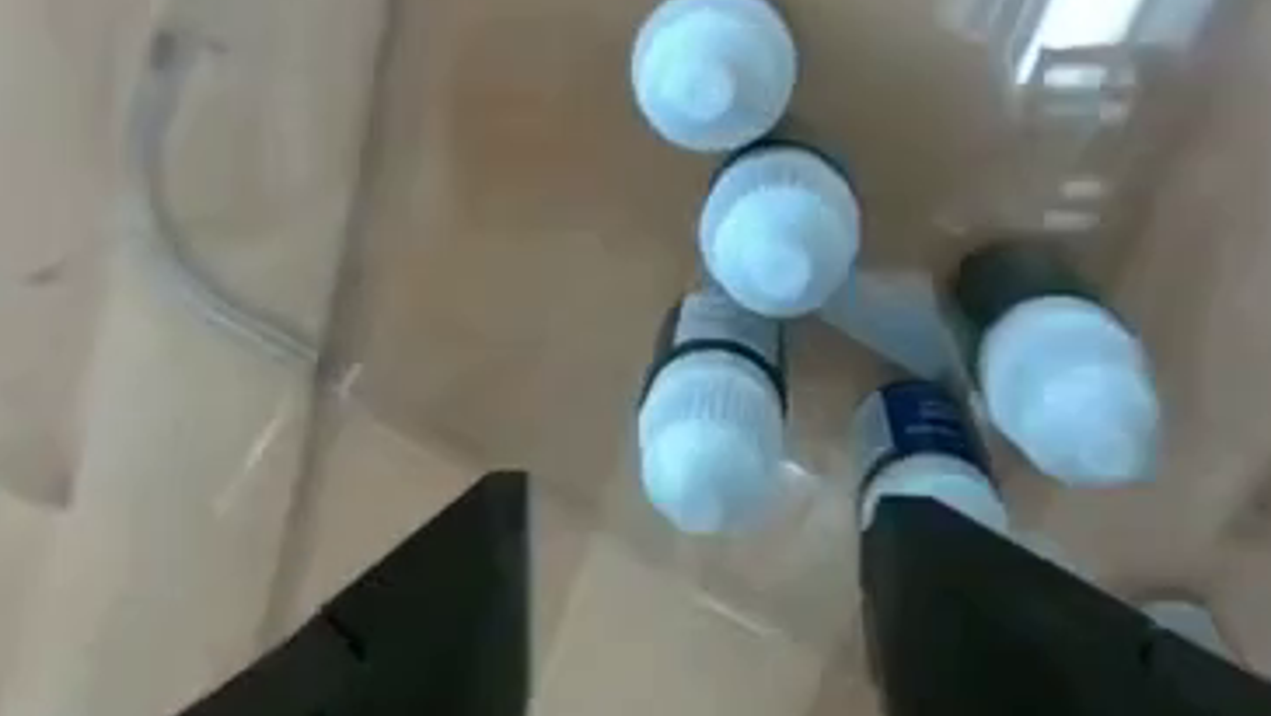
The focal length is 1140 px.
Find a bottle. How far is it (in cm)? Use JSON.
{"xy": [710, 413], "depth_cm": 13.2}
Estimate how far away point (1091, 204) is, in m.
0.15
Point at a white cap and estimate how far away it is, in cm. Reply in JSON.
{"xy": [717, 54], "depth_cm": 11.9}
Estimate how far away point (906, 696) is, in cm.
9.4
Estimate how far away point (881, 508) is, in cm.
10.3
